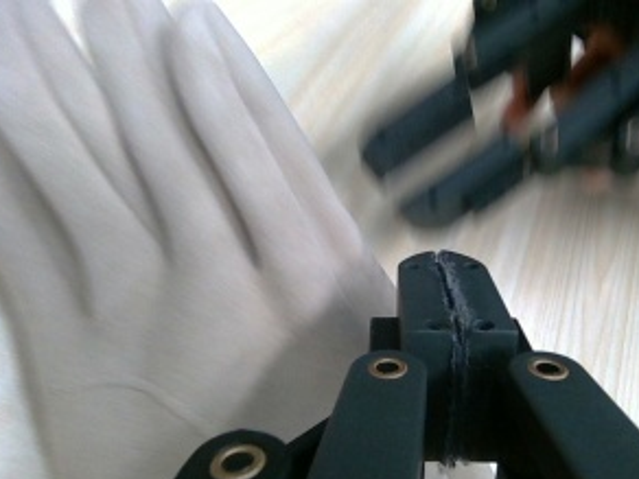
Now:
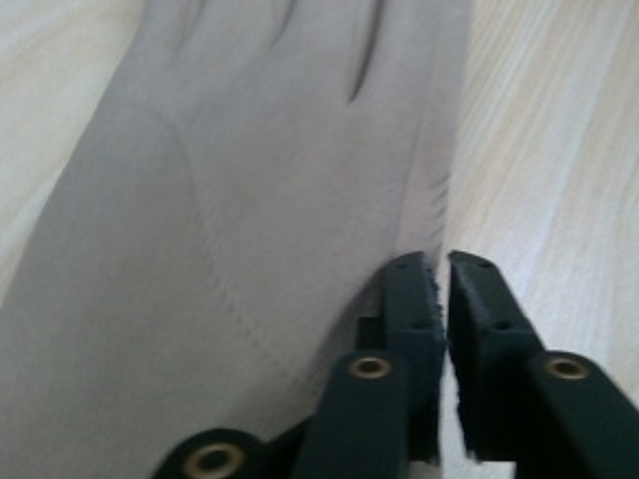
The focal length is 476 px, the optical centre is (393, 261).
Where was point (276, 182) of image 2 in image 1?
out of view
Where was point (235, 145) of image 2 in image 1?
[91, 455]
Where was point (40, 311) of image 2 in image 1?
out of view
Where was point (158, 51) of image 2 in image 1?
[5, 333]
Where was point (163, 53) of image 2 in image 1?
[11, 335]
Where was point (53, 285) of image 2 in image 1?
out of view
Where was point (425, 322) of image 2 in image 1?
on the gripper
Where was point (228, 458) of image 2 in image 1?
on the gripper
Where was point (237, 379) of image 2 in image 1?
out of view
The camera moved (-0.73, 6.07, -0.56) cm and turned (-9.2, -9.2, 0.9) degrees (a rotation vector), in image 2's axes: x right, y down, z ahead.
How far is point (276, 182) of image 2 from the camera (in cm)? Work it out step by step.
Same point in image 1: out of view, so can't triangulate
Depth ≈ 12.0 cm
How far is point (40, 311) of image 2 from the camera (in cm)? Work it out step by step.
Same point in image 1: out of view, so can't triangulate
Depth ≈ 9.0 cm
